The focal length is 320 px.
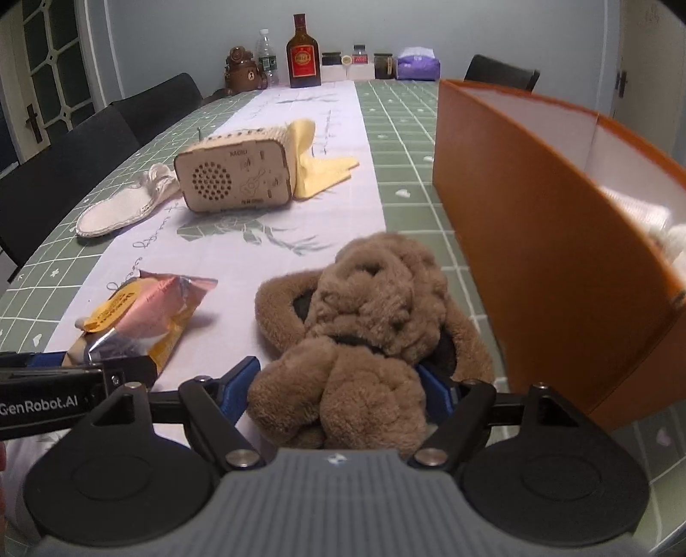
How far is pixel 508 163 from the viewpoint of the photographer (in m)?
0.149

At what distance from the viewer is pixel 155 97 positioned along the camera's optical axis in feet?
2.194

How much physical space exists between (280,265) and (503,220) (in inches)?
6.35

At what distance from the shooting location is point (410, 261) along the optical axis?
140 mm

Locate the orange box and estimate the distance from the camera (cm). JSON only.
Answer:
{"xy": [549, 240], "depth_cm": 11.9}

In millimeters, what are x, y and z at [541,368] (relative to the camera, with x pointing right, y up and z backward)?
(95, -38, -126)

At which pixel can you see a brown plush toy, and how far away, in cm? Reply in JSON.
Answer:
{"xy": [363, 326], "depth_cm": 12.5}

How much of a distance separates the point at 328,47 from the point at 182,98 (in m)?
0.525

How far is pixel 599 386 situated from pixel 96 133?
797 millimetres

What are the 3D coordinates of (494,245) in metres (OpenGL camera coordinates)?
(0.096, 0.026, -0.180)

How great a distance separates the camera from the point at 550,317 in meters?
0.120

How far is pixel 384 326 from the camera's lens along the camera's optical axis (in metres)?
0.121

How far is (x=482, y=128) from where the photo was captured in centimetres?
17.5

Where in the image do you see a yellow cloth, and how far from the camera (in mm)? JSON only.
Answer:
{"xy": [317, 170], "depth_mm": 356}

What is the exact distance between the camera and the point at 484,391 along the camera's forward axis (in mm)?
85

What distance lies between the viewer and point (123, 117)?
1.780ft

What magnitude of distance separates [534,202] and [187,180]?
29.4 centimetres

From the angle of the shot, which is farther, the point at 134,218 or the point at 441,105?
the point at 134,218

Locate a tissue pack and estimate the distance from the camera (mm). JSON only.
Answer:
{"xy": [418, 66], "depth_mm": 860}

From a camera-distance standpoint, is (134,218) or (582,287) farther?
(134,218)

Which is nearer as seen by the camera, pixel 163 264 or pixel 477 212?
pixel 477 212
